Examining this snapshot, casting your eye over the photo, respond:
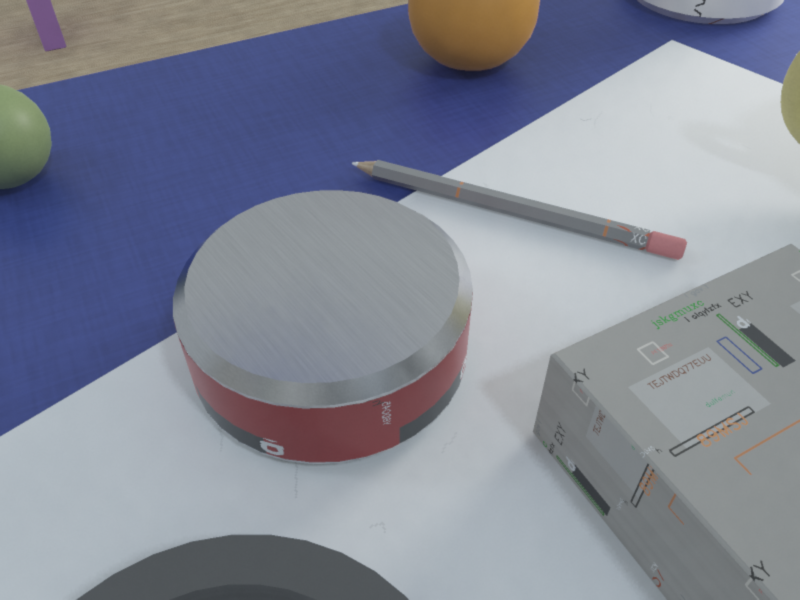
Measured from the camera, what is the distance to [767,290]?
201 millimetres

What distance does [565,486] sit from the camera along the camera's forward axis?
20.0cm

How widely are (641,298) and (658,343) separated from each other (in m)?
0.065

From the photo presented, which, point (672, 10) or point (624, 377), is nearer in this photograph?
point (624, 377)

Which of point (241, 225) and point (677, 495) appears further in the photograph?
point (241, 225)

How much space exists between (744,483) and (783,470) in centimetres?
1.0

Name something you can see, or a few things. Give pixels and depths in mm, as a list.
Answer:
- can [325,325]: 194 mm

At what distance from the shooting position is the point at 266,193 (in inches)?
11.42

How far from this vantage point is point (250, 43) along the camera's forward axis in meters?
0.376

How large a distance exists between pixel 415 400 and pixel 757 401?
0.273 feet

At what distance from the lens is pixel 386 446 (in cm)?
20.1

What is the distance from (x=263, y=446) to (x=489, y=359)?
0.248 feet

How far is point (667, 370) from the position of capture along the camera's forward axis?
0.596 ft

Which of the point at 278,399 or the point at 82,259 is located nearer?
the point at 278,399

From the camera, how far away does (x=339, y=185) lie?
294mm

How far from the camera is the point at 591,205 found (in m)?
0.284

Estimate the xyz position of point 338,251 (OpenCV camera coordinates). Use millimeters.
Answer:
(-18, -14, 214)

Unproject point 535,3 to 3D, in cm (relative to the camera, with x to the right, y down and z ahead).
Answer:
(6.1, -13.3, 33.0)
